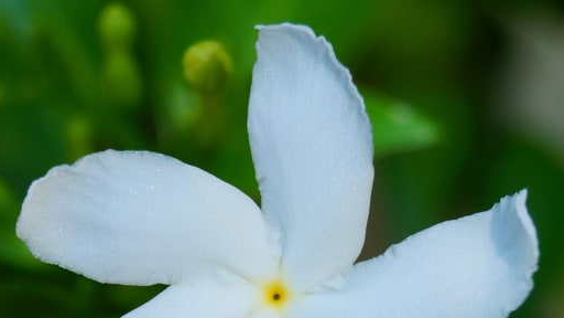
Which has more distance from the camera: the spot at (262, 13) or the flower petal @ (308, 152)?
Between the flower petal @ (308, 152) and the spot at (262, 13), the one lying at greater depth is the spot at (262, 13).
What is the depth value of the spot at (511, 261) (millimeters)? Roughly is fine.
The range from the camera to the spot at (511, 261) is 98 mm.
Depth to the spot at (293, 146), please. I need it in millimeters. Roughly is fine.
The camera depth at the spot at (293, 146) is 104 mm.
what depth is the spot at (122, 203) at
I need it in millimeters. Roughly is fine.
The distance between the camera and the spot at (122, 203) comes out to 103 mm.
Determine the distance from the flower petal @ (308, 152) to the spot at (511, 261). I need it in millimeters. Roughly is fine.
The vector from the flower petal @ (308, 152) to the spot at (511, 261) has a length of 16 mm.
